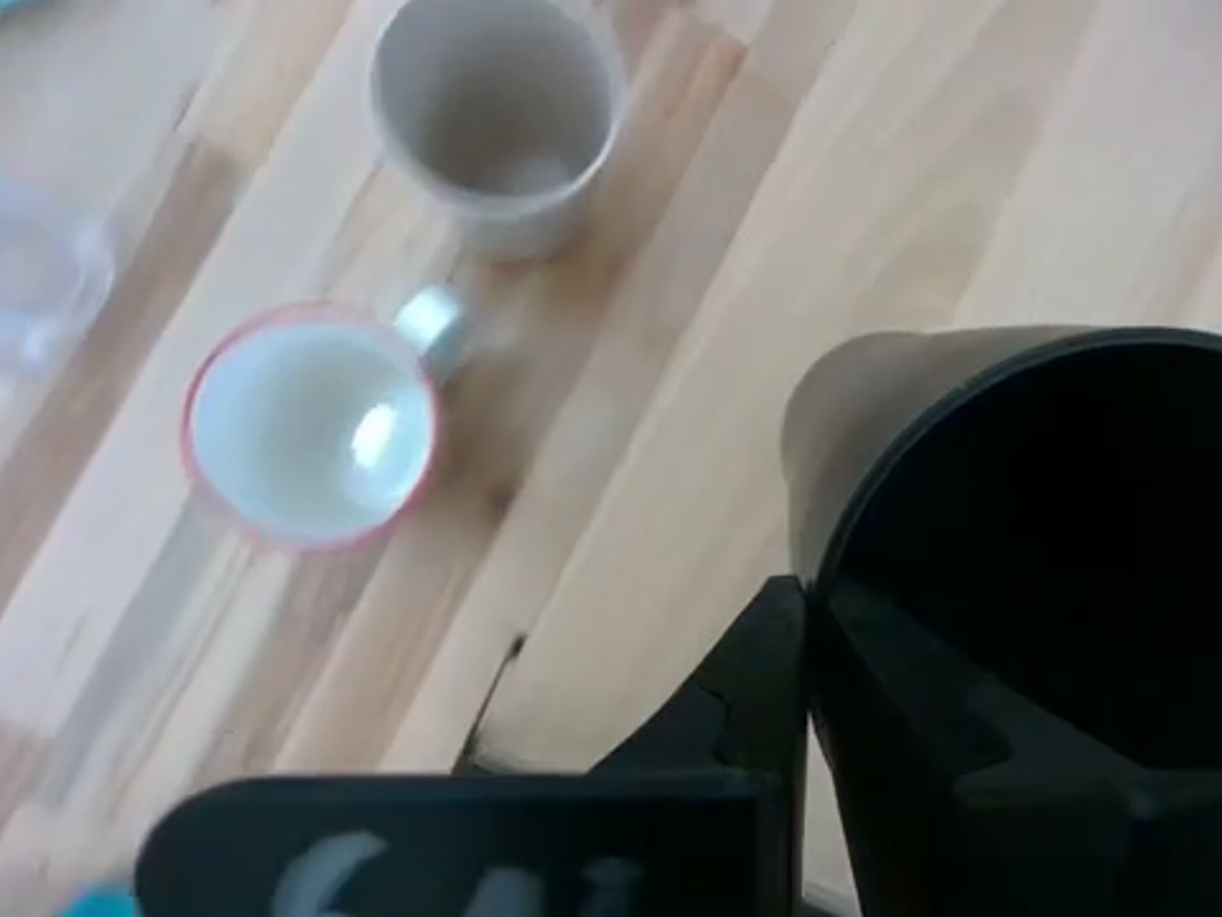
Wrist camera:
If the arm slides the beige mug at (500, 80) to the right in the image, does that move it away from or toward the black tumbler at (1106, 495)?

toward

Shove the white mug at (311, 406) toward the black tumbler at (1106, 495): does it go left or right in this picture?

right

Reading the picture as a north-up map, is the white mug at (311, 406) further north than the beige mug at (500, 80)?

no

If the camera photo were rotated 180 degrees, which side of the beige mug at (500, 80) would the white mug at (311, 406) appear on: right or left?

right

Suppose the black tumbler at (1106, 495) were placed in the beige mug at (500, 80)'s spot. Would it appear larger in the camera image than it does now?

no

